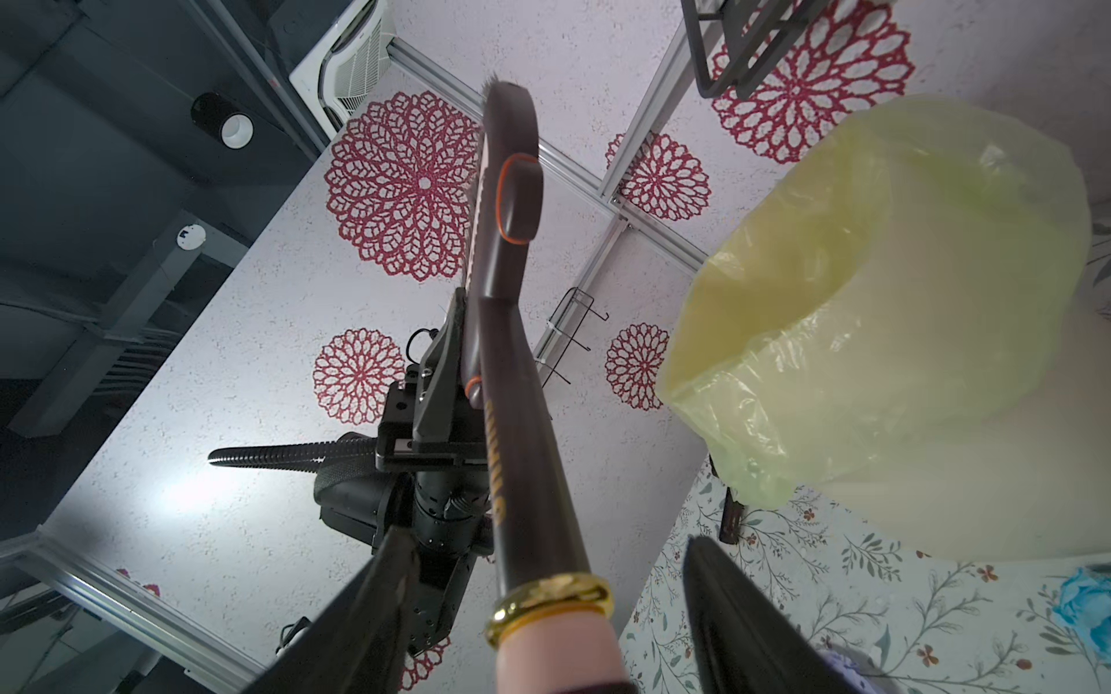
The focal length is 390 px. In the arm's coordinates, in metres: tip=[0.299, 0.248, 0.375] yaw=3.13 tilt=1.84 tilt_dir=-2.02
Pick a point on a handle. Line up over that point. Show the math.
Handle: pixel (529, 456)
Going straight down, the gripper lands at: (547, 559)
Offset right in the picture ≈ 0.015 m, ignoring height (the point only appears left of the landing spot because of the viewpoint)
Offset up in the picture ≈ 0.008 m
Picture right, in the arm's axes = (cos(yaw), sin(yaw)) = (cos(3.13), sin(3.13)) = (-1.000, 0.012)
Picture up, in the arm's axes = (-sin(yaw), cos(yaw)) = (-0.012, -1.000)
Move = offset right · picture right + offset up · picture up = 0.015 · (-1.000, 0.012) + 0.008 · (-0.012, -1.000) = (-0.015, -0.008) m
Target = tip + move = (0.299, 0.248) + (-0.015, -0.008) = (0.284, 0.240) m
Distance to move = √((-0.015)² + (-0.008)²) = 0.017 m
Lined up already (within 0.02 m)? 0.017 < 0.02, so yes
